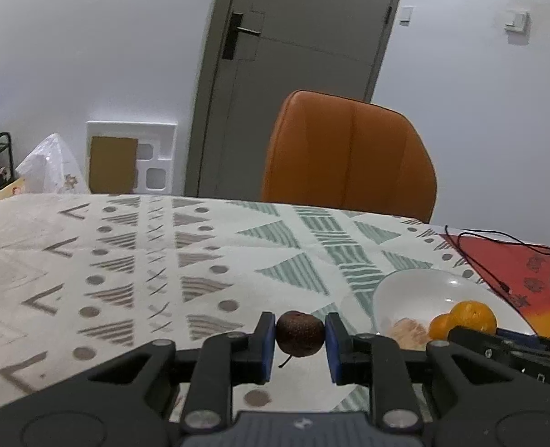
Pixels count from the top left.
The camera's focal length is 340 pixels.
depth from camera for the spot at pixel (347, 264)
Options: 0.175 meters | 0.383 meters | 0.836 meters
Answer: 0.383 meters
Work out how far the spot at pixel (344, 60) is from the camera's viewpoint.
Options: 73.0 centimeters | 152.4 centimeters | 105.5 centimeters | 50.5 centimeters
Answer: 152.4 centimeters
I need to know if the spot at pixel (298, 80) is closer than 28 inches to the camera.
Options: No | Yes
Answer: No
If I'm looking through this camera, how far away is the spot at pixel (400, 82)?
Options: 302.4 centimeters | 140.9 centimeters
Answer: 140.9 centimeters
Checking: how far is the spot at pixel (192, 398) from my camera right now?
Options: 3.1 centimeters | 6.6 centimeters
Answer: 6.6 centimeters
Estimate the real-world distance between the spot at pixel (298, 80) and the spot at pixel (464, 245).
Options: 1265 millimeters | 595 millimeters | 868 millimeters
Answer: 1265 millimeters
